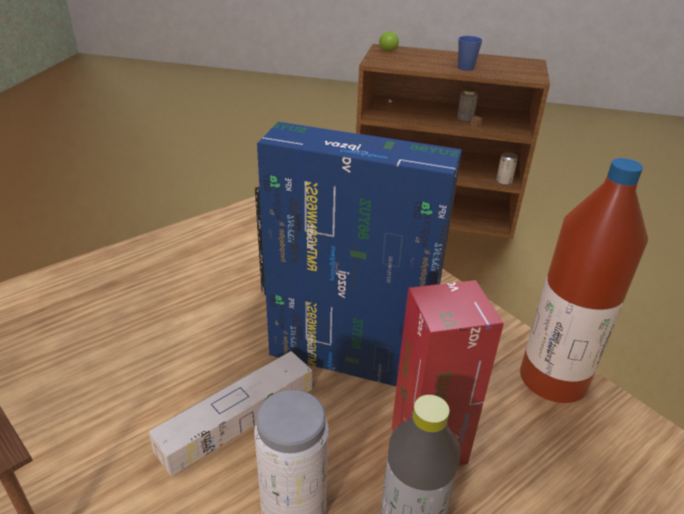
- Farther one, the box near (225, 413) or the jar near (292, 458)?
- The box.
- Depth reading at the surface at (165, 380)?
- About 76.1 centimetres.
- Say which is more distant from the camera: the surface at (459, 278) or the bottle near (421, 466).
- The surface at (459, 278).
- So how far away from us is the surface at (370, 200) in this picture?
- About 62.0 centimetres.
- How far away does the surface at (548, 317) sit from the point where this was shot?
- About 70.2 centimetres.
